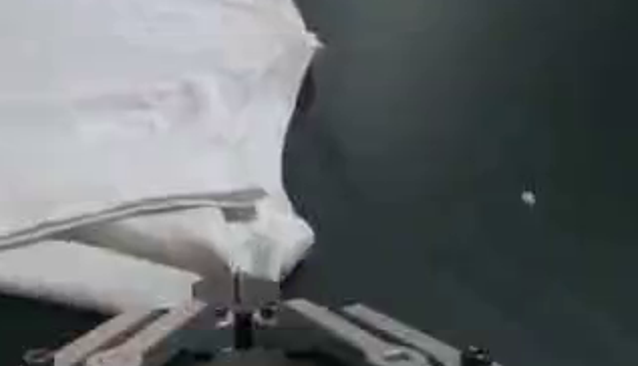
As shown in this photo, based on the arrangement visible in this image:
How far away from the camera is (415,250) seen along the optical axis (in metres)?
0.264

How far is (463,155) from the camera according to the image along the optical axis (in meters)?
0.315

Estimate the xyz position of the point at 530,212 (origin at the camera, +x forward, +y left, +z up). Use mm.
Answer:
(287, -84, -11)

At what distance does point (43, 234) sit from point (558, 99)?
0.865 ft

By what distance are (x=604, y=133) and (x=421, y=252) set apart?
5.19 inches

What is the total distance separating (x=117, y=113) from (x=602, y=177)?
0.730 feet

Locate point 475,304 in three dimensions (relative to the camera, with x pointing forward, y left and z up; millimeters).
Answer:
(244, -53, -42)

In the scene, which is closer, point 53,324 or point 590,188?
point 53,324

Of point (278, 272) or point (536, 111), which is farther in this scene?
point (536, 111)

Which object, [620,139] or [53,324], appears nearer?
[53,324]

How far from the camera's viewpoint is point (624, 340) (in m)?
0.238

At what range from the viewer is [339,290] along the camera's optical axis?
244 mm

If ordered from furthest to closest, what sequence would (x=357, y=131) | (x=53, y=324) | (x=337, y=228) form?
(x=357, y=131) > (x=337, y=228) > (x=53, y=324)

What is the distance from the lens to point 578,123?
343 millimetres

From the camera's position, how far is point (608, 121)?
34.6 cm

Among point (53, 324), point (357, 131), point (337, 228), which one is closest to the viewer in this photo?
point (53, 324)

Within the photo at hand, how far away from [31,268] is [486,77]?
0.852 ft

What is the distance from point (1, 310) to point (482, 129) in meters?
0.231

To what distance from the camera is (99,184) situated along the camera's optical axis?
26.9 centimetres

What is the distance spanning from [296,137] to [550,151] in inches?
4.56

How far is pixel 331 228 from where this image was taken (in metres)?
0.269

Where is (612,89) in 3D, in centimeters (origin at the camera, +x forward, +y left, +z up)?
(37.3, -15.2, 5.0)

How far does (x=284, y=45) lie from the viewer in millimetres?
379
